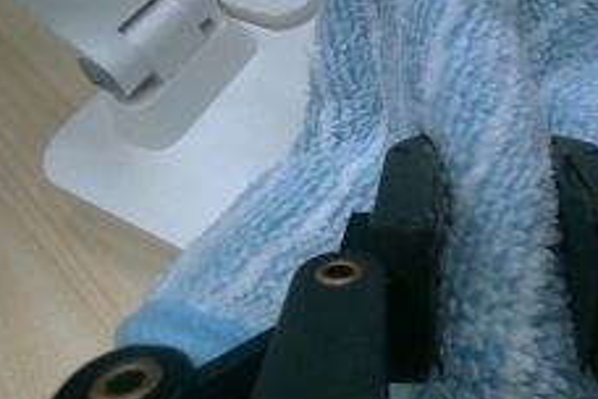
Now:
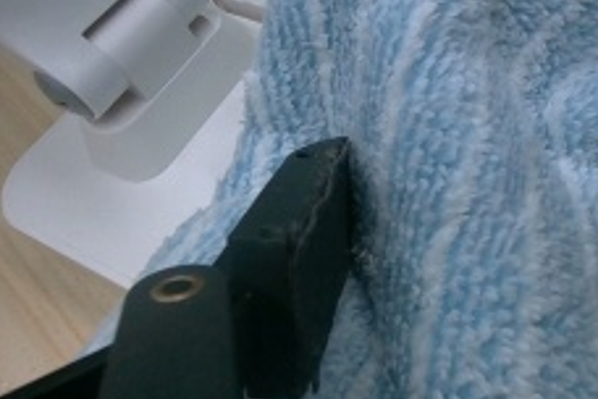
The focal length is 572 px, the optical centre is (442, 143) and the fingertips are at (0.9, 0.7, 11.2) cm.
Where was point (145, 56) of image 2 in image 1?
[165, 49]
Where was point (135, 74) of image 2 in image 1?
[157, 63]
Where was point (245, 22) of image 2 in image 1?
[243, 24]
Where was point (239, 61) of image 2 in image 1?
[239, 56]
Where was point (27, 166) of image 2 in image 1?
[60, 141]
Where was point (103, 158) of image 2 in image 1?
[127, 131]
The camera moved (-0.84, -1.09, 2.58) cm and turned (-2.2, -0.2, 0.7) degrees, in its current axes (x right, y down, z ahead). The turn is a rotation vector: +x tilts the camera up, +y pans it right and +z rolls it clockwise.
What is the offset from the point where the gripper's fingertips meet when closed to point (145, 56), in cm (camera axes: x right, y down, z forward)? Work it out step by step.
Match in image 1: (165, 49)
Lens distortion: small
With the camera's turn undone = (165, 49) rotated by (2.2, 0.2, -0.7) degrees = (164, 30)
Shift in y = 30 - 56 = -26 px
Pixels from centre = 30 - 143 = -113 px
Depth = (focal length · move down - pixels from centre · move ahead) / shift = (572 · (-1.09) - (-113) · 2.58) / (-26) = (-623.48 - (-291.54)) / (-26) = -331.94 / (-26) = 12.8 cm
Right of the camera = (x - centre x) · depth / focal length = (145 - 442) · 12.8 / 572 = -6.6 cm
Down from the camera = (y - centre y) · depth / focal length = (56 - 143) · 12.8 / 572 = -1.9 cm
Offset = (right, down, depth) - fingertips = (-6.6, -1.9, 12.8) - (0.9, 0.7, 11.2) = (-7.5, -2.6, 1.6) cm
Between the fingers? no
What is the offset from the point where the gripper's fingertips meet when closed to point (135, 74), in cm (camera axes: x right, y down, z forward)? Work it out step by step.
Match in image 1: (157, 63)
Lens distortion: small
With the camera's turn undone = (157, 63) rotated by (2.2, 0.2, -0.7) degrees = (157, 44)
Shift in y = 44 - 74 = -30 px
Pixels from centre = 44 - 143 = -99 px
Depth = (focal length · move down - pixels from centre · move ahead) / shift = (572 · (-1.09) - (-99) · 2.58) / (-30) = (-623.48 - (-255.42)) / (-30) = -368.06 / (-30) = 12.3 cm
Right of the camera = (x - centre x) · depth / focal length = (135 - 442) · 12.3 / 572 = -6.6 cm
Down from the camera = (y - centre y) · depth / focal length = (74 - 143) · 12.3 / 572 = -1.5 cm
Offset = (right, down, depth) - fingertips = (-6.6, -1.5, 12.3) - (0.9, 0.7, 11.2) = (-7.5, -2.2, 1.1) cm
Between the fingers? no
